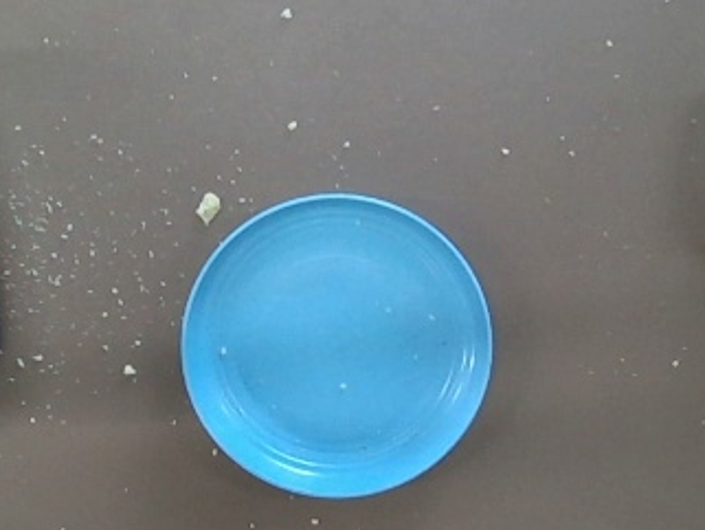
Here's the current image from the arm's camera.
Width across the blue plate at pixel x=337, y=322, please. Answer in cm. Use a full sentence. The blue plate at pixel x=337, y=322 has a width of 19.6 centimetres.
